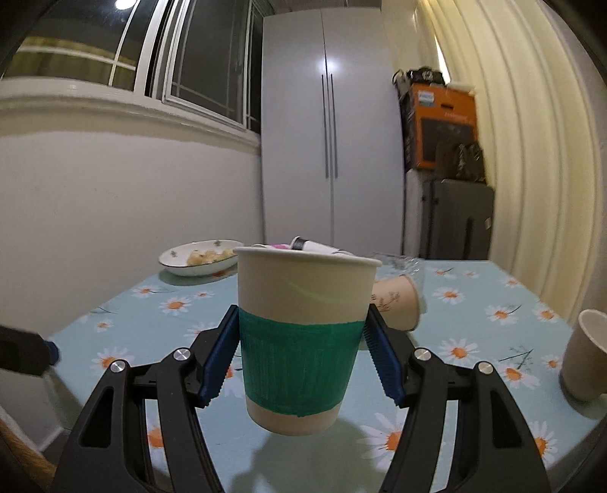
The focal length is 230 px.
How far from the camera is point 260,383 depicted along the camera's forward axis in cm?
9.3

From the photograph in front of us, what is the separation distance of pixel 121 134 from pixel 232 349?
31.64 inches

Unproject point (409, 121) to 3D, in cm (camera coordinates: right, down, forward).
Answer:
(69.2, -82.6, 119.0)

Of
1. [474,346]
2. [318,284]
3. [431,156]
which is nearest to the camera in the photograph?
[318,284]

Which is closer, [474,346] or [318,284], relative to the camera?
[318,284]

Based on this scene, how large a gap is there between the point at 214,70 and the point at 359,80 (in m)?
0.973

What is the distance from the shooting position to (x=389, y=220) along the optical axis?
1.528 m

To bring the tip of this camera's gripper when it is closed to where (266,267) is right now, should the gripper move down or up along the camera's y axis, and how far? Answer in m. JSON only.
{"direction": "up", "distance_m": 0.031}

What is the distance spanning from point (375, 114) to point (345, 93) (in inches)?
10.22

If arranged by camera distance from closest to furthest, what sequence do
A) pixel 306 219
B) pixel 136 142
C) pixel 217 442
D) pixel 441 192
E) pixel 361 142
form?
pixel 217 442, pixel 136 142, pixel 441 192, pixel 361 142, pixel 306 219

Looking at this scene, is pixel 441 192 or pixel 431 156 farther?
pixel 431 156

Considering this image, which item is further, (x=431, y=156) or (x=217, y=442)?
(x=431, y=156)

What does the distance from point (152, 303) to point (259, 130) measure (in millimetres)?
1598

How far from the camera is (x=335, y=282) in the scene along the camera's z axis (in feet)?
0.280

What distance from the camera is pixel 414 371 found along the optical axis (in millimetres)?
68

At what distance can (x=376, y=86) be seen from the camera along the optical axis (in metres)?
1.264

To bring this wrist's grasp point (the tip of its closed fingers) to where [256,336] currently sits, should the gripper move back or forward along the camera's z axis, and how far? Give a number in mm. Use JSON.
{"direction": "back", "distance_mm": 39}

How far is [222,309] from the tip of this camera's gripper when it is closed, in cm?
23.1

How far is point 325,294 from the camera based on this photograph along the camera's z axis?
0.278 ft

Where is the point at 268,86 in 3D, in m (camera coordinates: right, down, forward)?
(-0.241, -1.243, 1.415)

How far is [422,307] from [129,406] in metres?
0.349

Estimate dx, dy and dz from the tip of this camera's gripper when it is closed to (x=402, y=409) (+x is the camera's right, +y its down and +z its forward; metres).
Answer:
(0.083, 0.094, 0.018)

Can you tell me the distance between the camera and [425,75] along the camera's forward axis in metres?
0.936

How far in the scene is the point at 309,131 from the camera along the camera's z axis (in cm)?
146.7

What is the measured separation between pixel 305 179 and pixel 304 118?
0.456 metres

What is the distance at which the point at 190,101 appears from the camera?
85.8 cm

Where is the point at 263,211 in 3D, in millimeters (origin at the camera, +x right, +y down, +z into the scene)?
(-274, -303, 1712)
